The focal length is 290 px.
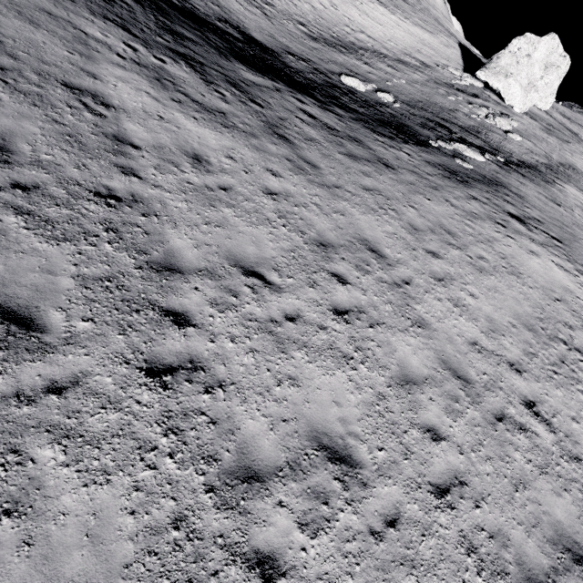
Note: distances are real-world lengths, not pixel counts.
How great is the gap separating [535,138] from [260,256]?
34322 millimetres

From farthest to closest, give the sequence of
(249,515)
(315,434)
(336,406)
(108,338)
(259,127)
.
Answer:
(259,127) → (336,406) → (315,434) → (108,338) → (249,515)

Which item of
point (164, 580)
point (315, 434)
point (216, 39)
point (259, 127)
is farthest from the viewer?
point (216, 39)

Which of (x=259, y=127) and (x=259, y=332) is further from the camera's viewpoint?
(x=259, y=127)

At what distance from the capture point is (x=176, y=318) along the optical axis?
18.2ft

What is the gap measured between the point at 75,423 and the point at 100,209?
4.19m

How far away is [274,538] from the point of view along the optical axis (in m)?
4.41

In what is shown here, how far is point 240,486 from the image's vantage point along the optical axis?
456cm

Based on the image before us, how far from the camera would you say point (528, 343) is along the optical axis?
9.22 m

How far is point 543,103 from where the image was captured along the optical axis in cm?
3988

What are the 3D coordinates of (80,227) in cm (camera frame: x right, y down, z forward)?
(-414, -126, 572)

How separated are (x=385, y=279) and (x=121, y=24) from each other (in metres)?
13.7

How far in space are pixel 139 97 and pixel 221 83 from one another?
408cm

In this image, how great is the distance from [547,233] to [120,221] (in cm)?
1793

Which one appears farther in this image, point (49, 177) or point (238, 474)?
point (49, 177)

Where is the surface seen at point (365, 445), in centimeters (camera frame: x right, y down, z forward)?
(144, 300, 567)

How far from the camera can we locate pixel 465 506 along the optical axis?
582 centimetres

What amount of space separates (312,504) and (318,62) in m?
25.5

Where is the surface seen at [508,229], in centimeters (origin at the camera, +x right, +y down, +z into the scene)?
(961, -276, 1290)

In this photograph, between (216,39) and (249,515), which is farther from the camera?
(216,39)

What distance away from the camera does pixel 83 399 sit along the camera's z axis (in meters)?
4.32

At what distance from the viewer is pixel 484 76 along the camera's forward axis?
1240 inches

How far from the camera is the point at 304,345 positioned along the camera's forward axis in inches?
248
